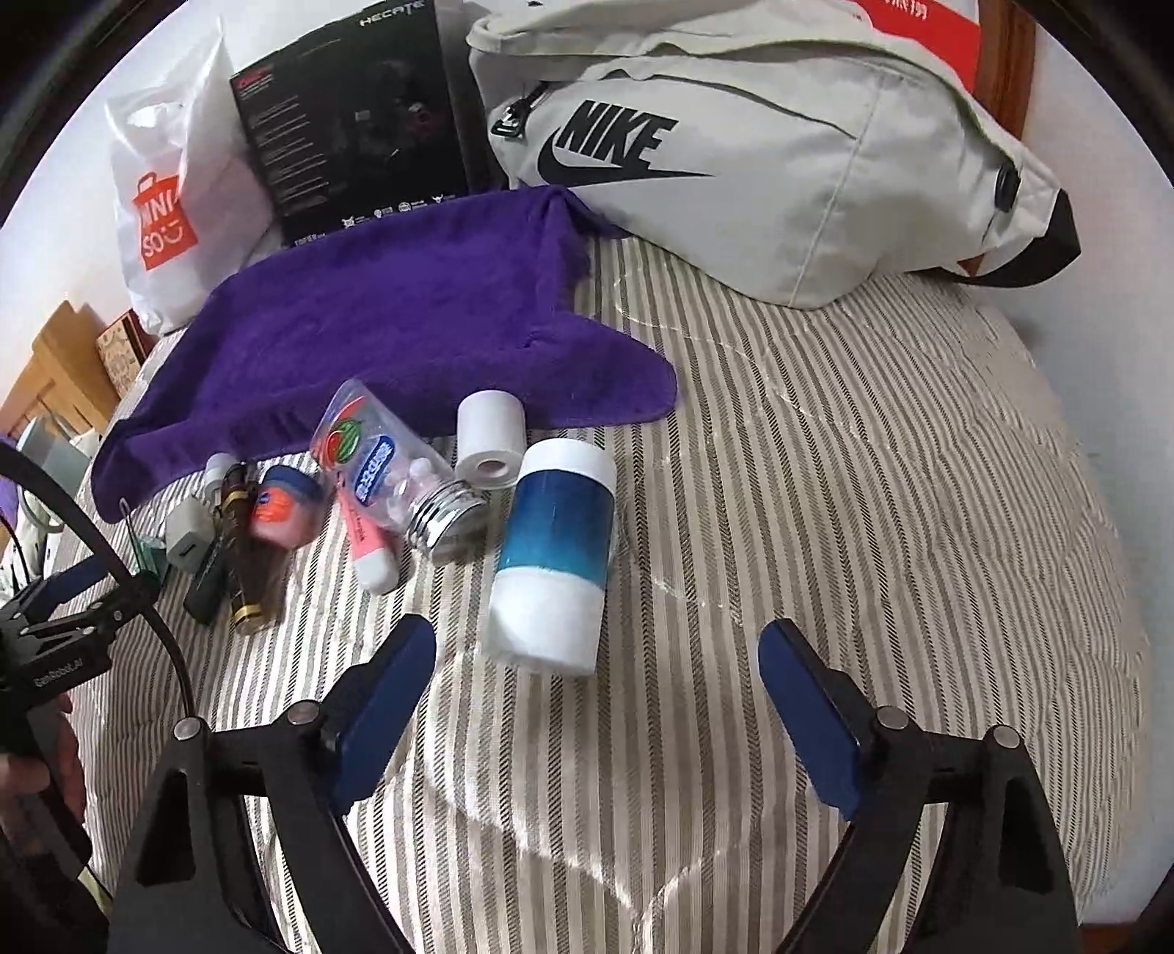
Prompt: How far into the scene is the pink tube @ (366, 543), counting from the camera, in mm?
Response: 163 millimeters

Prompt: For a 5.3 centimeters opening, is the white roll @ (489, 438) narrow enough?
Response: yes

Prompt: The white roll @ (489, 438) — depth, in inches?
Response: 6.6 inches

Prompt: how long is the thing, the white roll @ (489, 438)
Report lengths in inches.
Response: 1.6 inches

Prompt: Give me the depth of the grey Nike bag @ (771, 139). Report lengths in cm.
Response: 15.9 centimeters

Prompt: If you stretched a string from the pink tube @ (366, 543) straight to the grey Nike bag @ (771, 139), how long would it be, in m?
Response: 0.265 meters

